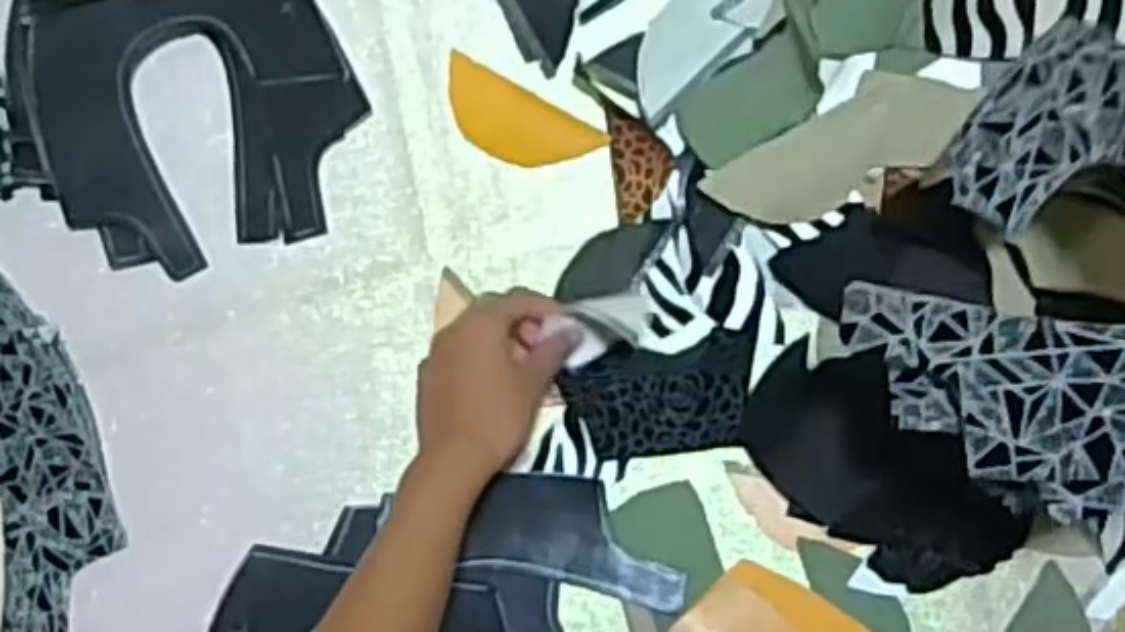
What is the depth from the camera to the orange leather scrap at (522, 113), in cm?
70.4
